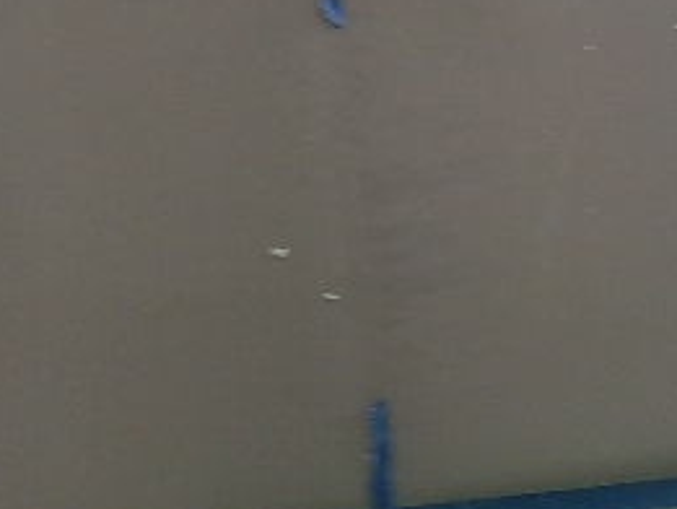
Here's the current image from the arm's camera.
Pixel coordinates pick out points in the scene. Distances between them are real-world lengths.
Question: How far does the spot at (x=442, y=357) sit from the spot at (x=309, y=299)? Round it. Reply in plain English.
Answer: The distance from the spot at (x=309, y=299) to the spot at (x=442, y=357) is 5 cm.

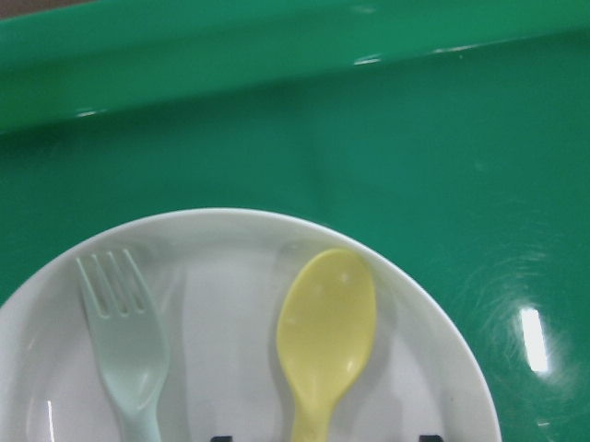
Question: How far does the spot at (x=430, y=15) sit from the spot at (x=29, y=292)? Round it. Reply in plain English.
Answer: The distance from the spot at (x=29, y=292) to the spot at (x=430, y=15) is 16 cm.

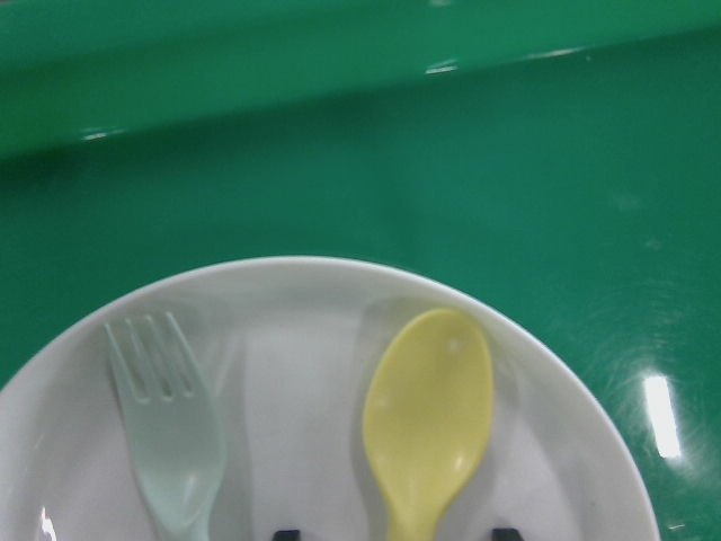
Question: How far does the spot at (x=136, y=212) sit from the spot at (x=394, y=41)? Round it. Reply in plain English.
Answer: The distance from the spot at (x=394, y=41) to the spot at (x=136, y=212) is 8 cm.

